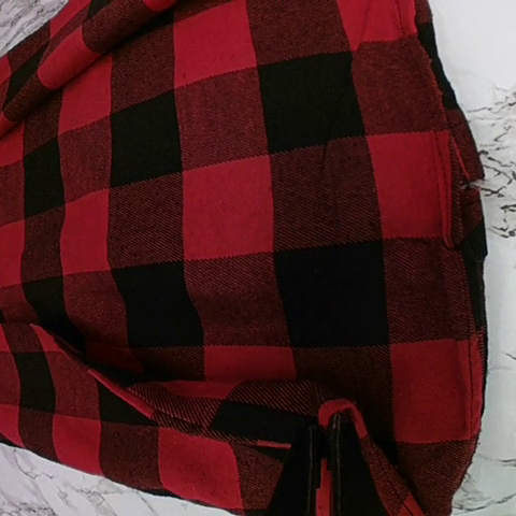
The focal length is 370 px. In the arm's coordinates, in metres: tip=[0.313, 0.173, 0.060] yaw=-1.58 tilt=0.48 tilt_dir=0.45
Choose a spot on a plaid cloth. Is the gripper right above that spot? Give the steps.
Plaid cloth: pixel (230, 247)
Where the gripper would land: (335, 391)
Offset right in the image ≈ -0.041 m
Offset up in the image ≈ 0.054 m
Image right, in the arm's axes = (cos(yaw), sin(yaw)) = (cos(-1.58), sin(-1.58)) = (-0.009, -1.000)
Image up, in the arm's axes = (-sin(yaw), cos(yaw)) = (1.000, -0.009)
Move = offset right × image right + offset up × image up = -0.041 × (-0.009, -1.000) + 0.054 × (1.000, -0.009) = (0.054, 0.041) m
Goal = tip + move = (0.313, 0.173) + (0.054, 0.041) = (0.367, 0.214) m
Distance to move = √(0.054² + 0.041²) = 0.068 m
Lined up (within 0.02 m)? 0.068 ≥ 0.02, so no
